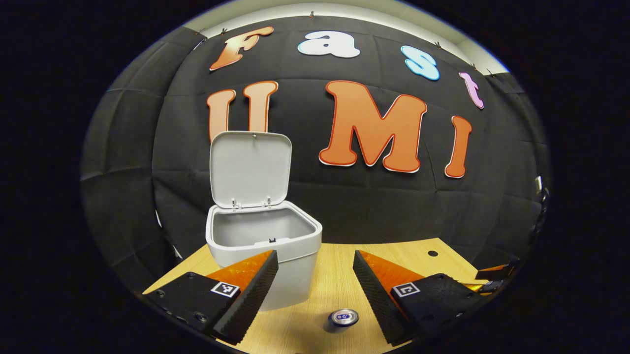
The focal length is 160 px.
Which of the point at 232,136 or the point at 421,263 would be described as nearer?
the point at 232,136

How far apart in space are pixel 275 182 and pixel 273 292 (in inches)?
12.54

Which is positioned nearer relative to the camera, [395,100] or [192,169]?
[395,100]

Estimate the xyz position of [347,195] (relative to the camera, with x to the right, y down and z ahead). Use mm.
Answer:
(112, 60, 526)

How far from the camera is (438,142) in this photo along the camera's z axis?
0.440 meters

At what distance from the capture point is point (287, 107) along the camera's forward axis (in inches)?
18.28

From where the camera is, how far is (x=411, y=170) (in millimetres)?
476

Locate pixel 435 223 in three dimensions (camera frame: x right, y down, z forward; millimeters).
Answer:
(553, 226, 537)

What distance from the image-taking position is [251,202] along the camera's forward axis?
0.399 metres

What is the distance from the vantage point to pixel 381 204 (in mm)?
527

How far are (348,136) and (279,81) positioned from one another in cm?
33.0

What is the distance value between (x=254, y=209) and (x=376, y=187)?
1.303ft

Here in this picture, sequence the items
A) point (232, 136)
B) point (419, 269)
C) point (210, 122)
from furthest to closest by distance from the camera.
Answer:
point (210, 122) → point (419, 269) → point (232, 136)

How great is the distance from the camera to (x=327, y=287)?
0.395 meters

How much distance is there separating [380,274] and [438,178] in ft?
1.934

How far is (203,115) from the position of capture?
0.491 meters

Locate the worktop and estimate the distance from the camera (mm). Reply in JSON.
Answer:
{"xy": [339, 275], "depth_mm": 452}

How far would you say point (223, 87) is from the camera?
0.459 metres
